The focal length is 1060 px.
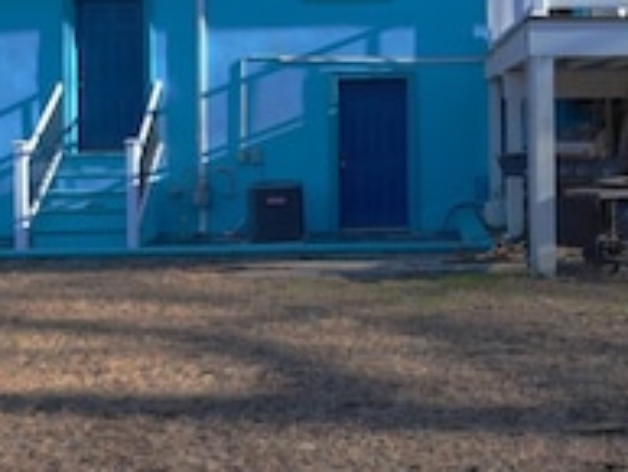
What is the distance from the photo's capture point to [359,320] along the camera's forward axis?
23.4ft

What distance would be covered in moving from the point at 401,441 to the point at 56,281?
532 centimetres

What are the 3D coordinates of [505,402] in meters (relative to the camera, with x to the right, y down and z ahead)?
(0.92, 0.78, 5.08)

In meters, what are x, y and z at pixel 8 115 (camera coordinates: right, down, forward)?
(-3.45, -1.41, 12.62)

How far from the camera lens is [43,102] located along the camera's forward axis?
12.6m

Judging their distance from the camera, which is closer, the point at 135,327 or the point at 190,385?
the point at 190,385

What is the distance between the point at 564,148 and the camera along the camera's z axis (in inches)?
378

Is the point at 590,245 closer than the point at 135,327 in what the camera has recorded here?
No

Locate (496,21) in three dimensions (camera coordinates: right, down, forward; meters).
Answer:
(1.86, -2.19, 10.57)

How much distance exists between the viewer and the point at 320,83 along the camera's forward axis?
483 inches

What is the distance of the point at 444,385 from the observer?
5.41 metres

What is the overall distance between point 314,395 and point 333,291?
2930 millimetres

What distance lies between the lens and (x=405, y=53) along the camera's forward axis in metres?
12.1

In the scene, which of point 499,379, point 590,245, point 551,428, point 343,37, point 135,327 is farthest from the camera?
point 343,37

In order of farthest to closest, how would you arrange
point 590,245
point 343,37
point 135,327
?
point 343,37 > point 590,245 > point 135,327

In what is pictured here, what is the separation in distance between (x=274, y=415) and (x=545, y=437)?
127cm

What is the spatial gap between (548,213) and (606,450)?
4.33 m

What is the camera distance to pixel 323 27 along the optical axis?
12186 mm

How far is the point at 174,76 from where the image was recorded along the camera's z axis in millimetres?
12304

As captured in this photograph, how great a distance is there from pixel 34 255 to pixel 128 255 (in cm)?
87

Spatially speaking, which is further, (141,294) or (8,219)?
(8,219)

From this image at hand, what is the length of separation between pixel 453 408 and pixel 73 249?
6788 mm

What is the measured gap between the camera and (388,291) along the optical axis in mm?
8187
